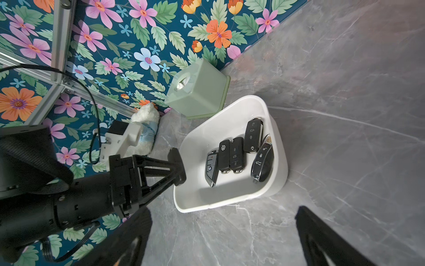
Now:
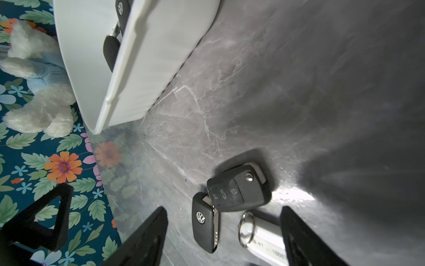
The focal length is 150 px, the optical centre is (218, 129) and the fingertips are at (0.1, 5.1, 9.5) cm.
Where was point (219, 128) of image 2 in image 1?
[261, 252]
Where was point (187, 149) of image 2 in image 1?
[230, 252]
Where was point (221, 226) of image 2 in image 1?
out of view
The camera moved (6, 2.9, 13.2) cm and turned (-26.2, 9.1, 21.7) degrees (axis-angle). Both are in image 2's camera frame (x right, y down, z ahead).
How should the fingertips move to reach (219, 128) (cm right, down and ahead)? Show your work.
Match in image 1: (261, 252)
Lens distortion: small, but non-square pixels can throw off triangulation
Estimated depth ≈ 14.3 cm
Right of the camera = (x − centre x) × depth ÷ focal length = (219 − 218) × 14.3 ÷ 150 = 0.1 cm
Down from the camera = (y − centre y) × depth ÷ focal length = (128 − 129) × 14.3 ÷ 150 = -0.1 cm
From the fingertips = (right, down, depth) − fingertips = (0.1, -0.1, 14.3) − (0.1, 5.1, 9.5) = (0.0, -5.2, 4.8) cm
Between the fingers? no
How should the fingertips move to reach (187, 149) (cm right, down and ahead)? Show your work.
Match in image 1: (230, 252)
Lens distortion: small, but non-square pixels can throw off triangulation
Estimated depth ≈ 18.0 cm
Right of the camera = (x − centre x) × depth ÷ focal length = (187 − 218) × 18.0 ÷ 150 = -3.7 cm
Down from the camera = (y − centre y) × depth ÷ focal length = (149 − 129) × 18.0 ÷ 150 = 2.4 cm
From the fingertips = (right, down, depth) − fingertips = (-3.7, 2.4, 18.0) − (0.1, 5.1, 9.5) = (-3.8, -2.7, 8.5) cm
Between the fingers? no
